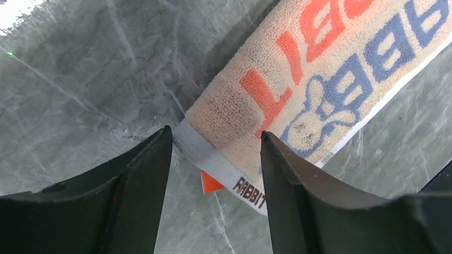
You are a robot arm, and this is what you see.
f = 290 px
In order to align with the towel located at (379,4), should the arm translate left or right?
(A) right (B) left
(A) right
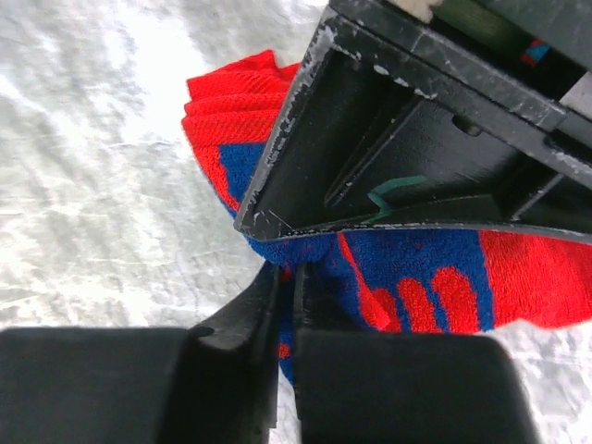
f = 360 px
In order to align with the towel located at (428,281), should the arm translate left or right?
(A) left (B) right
(B) right
